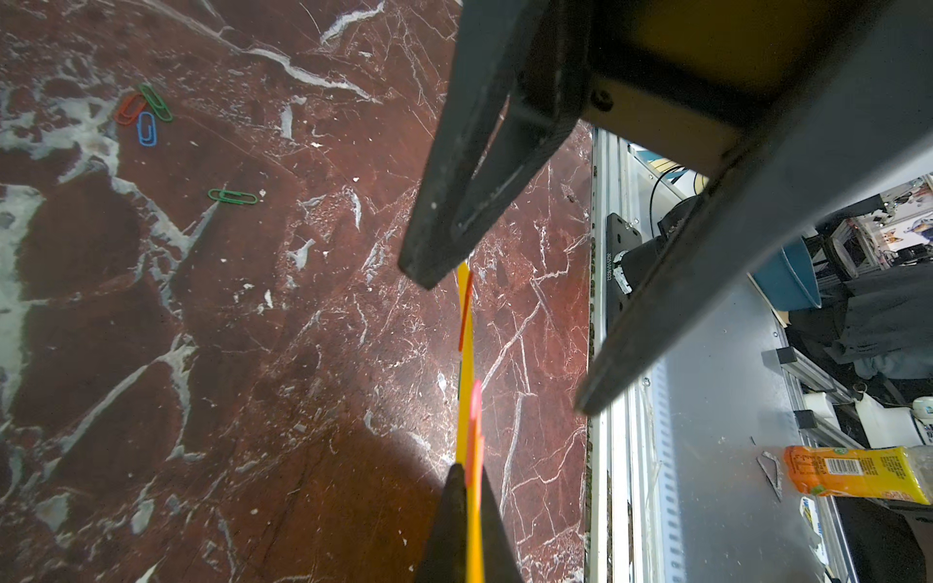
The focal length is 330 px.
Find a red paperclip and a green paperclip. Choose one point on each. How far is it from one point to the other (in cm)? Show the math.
Red paperclip: pixel (124, 116), depth ≈ 21.2 cm
Green paperclip: pixel (157, 104), depth ≈ 22.6 cm
Difference in the image plane ≈ 1.7 cm
Depth difference = 22.6 - 21.2 = 1.4 cm
Total distance = sqrt(difference in the image plane^2 + depth difference^2) = sqrt(1.7^2 + 1.4^2) = 2.2 cm
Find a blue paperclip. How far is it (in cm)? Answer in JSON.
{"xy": [147, 138], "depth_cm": 21.6}
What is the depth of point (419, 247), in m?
0.068
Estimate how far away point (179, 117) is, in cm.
23.0
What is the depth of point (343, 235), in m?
0.266
